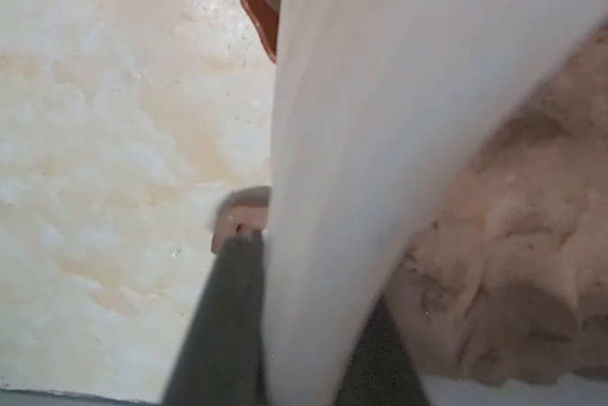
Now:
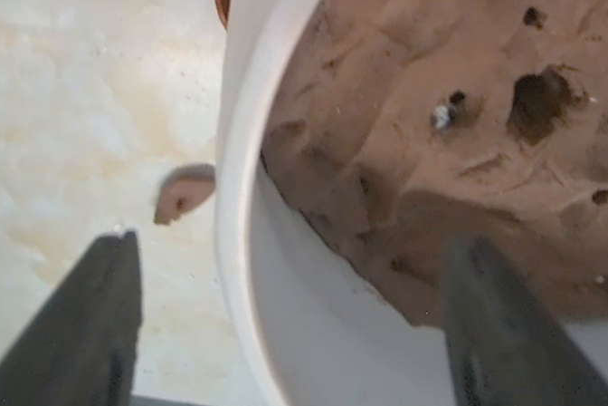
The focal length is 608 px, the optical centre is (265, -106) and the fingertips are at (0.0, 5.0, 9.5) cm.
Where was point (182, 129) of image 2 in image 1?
[233, 150]
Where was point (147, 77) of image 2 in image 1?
[187, 99]
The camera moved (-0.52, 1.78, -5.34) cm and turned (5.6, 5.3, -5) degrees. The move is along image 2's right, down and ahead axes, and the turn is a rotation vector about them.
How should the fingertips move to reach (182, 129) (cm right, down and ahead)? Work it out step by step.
Same point in image 1: (233, 150)
Lens distortion: small
Corrected for the turn = (233, 150) rotated by (-5.6, -5.3, 5) degrees = (147, 220)
Parallax in y = 220 - 129 = 91 px
Pixels from centre = 220 - (-106) = 326 px
Depth = (focal length × move down - pixels from centre × move ahead) / parallax = (608 × 1.78 - 326 × (-5.34)) / 91 = (1082.24 - (-1740.84)) / 91 = 2823.08 / 91 = 31.0 cm
Right of the camera ≈ -4.2 cm
Down from the camera ≈ 11.2 cm
From the fingertips = (right, down, depth) - fingertips = (-4.2, 11.2, 31.0) - (0.0, 5.0, 9.5) = (-4.2, 6.2, 21.5) cm
Between the fingers? no
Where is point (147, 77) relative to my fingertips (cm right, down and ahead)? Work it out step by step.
Same point in image 1: (187, 99)
Lens distortion: small
Corrected for the turn = (187, 99) rotated by (-5.6, -5.3, 5) degrees = (103, 161)
Parallax in y = 161 - 77 = 84 px
Pixels from centre = 161 - (-106) = 267 px
Depth = (focal length × move down - pixels from centre × move ahead) / parallax = (608 × 1.78 - 267 × (-5.34)) / 84 = (1082.24 - (-1425.78)) / 84 = 2508.02 / 84 = 29.9 cm
Right of the camera ≈ -5.8 cm
Down from the camera ≈ 8.4 cm
From the fingertips = (right, down, depth) - fingertips = (-5.8, 8.4, 29.9) - (0.0, 5.0, 9.5) = (-5.8, 3.4, 20.4) cm
Between the fingers? no
